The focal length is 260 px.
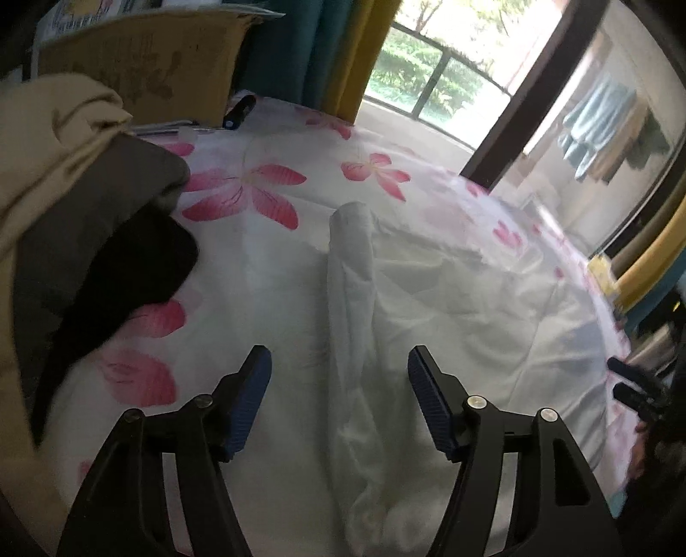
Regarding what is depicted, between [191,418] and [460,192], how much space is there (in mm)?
412

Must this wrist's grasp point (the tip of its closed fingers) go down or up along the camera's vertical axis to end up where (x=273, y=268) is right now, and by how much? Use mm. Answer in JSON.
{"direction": "up", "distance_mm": 42}

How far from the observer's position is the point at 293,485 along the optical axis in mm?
89

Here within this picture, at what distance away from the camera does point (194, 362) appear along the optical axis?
4.16 inches

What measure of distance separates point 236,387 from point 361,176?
9.40 inches

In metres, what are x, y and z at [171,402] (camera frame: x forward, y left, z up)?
(0.090, 0.074, -0.053)

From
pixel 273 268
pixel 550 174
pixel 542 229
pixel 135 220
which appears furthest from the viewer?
pixel 550 174

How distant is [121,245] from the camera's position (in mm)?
93

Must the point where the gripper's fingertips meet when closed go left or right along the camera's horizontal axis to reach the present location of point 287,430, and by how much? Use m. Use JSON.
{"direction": "left", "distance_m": 0.023}

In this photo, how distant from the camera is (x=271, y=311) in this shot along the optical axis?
137mm

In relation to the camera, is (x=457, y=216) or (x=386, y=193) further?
(x=457, y=216)

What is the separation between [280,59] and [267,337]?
13.45 inches

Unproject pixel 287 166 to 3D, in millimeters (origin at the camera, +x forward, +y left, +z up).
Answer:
(224, 48, 106)

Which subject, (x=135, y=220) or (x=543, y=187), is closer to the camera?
(x=135, y=220)

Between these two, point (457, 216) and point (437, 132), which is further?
point (437, 132)

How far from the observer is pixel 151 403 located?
8.5cm

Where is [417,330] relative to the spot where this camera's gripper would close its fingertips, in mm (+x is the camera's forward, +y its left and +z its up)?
(16, -45, 7)

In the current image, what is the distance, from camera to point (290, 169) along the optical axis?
0.726ft

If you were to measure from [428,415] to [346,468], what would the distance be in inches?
1.77

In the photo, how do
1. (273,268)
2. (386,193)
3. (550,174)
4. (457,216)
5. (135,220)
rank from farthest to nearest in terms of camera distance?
(550,174), (457,216), (386,193), (273,268), (135,220)

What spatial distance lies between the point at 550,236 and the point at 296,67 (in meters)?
0.599

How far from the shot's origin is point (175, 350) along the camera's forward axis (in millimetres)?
104

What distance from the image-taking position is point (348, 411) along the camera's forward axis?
113 mm

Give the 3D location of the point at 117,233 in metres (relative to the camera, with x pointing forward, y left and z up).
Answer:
(0.090, 0.104, 0.022)

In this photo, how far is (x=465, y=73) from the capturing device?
1.244m

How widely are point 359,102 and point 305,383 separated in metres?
0.351

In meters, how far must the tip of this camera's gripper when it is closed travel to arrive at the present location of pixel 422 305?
0.062
